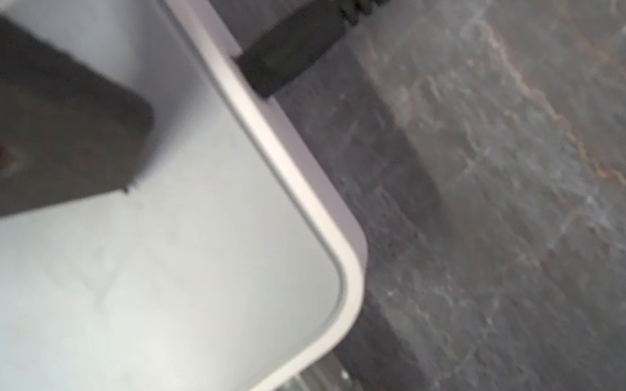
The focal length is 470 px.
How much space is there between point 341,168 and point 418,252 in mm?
22

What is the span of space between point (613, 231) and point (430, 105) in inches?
1.66

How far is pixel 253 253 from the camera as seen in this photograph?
7.2 cm

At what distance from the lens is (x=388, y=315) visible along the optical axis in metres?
0.093

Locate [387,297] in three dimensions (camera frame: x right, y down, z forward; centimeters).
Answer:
(1.5, 1.9, 9.2)

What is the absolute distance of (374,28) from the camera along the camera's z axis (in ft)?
0.287

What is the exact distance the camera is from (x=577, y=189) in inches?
3.34

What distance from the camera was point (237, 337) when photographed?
2.90 inches

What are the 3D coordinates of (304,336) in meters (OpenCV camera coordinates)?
(-0.001, 0.020, 0.072)

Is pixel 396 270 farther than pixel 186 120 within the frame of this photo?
Yes

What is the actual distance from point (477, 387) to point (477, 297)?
0.018 metres

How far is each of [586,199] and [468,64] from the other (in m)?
0.033

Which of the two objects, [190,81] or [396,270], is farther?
[396,270]

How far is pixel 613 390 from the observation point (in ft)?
0.287

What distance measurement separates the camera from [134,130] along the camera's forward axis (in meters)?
0.064

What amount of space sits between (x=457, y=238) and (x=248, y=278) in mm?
42

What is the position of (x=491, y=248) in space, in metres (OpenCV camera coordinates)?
(0.035, 0.010, 0.088)

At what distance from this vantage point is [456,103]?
8.7 cm

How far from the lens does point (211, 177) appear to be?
2.82 inches

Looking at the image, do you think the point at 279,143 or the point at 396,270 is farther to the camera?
the point at 396,270
